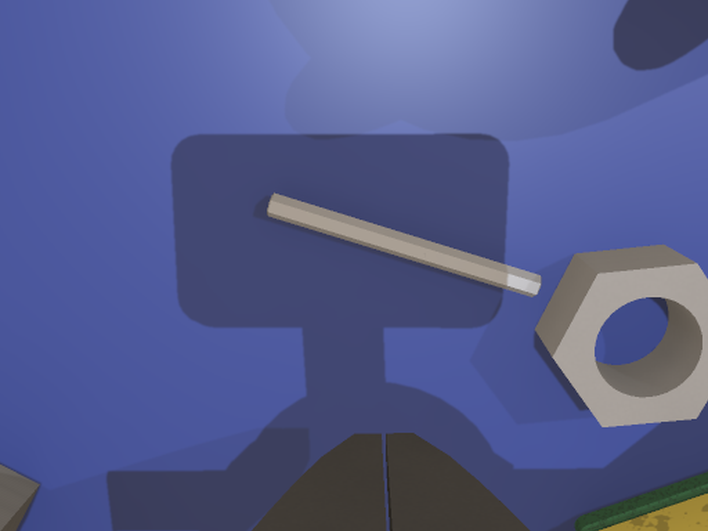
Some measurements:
<question>What distance is the nut located at x=669, y=364 from the camera at (centimetres)? Just the number.</question>
<answer>14.8</answer>
<question>How far from the spot at pixel x=116, y=76 is the spot at pixel x=250, y=156 (centimetres)? Just the number.</question>
<answer>3.1</answer>
<question>Is it more than 6 centimeters from the camera to the spot at pixel x=349, y=185? Reply YES or NO.</question>
<answer>YES</answer>
<question>I'd like to know which is nearer the camera: the spot at pixel x=364, y=411 or the spot at pixel x=613, y=394.</question>
<answer>spot at pixel x=613, y=394</answer>
